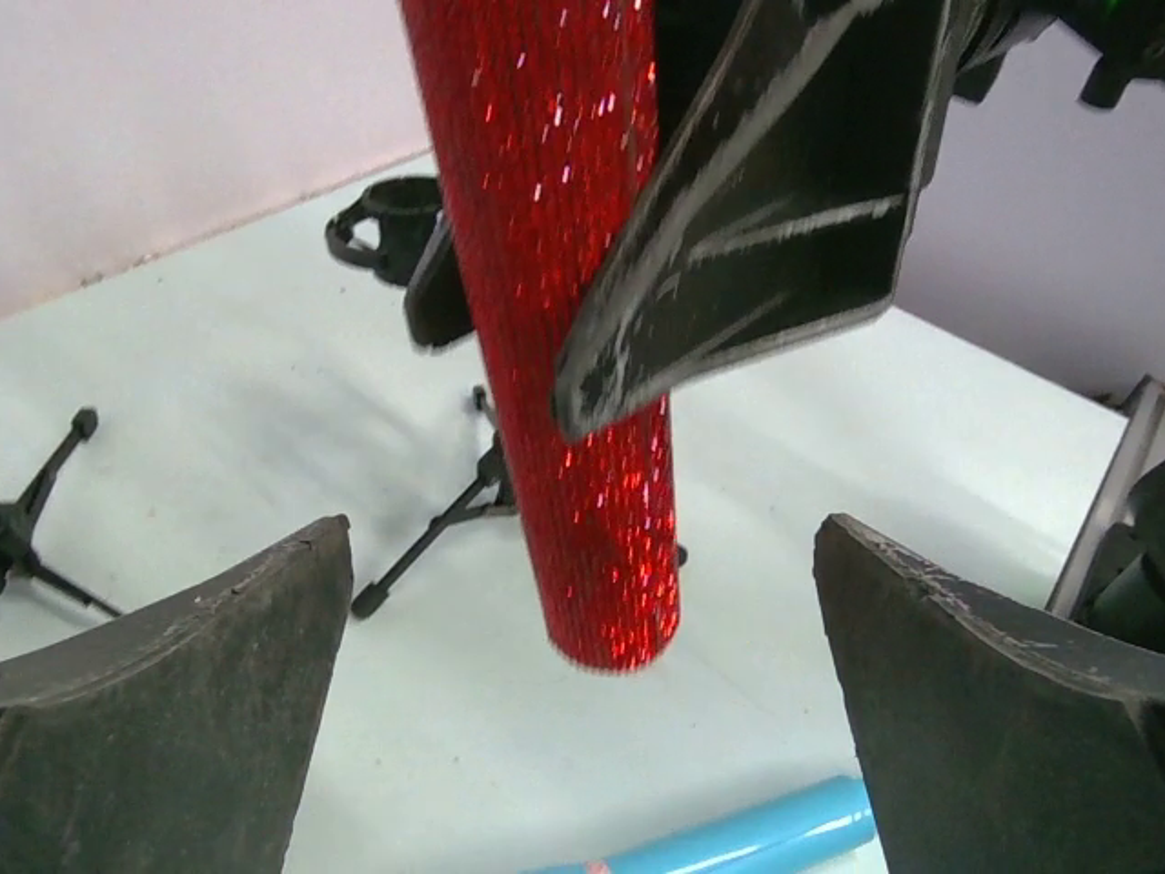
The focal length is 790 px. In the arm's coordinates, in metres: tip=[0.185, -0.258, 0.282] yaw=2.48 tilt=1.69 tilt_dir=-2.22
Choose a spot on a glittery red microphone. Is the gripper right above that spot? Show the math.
Glittery red microphone: at (536, 68)
Spot straight below the gripper: below the picture
Offset right in the picture ≈ -0.014 m
Offset up in the picture ≈ 0.025 m
Picture right, in the arm's axes = (cos(yaw), sin(yaw)) = (cos(2.48), sin(2.48)) = (-0.789, 0.614)
Picture up, in the arm's axes = (-sin(yaw), cos(yaw)) = (-0.614, -0.789)
Move = offset right * picture right + offset up * picture up = -0.014 * (-0.789, 0.614) + 0.025 * (-0.614, -0.789) = (-0.004, -0.028) m
New position = tip + move = (0.185, -0.258) + (-0.004, -0.028) = (0.181, -0.286) m
Distance to move = sqrt((-0.004)^2 + (-0.028)^2) = 0.028 m
Lined up (within 0.02 m)? 0.028 >= 0.02, so no
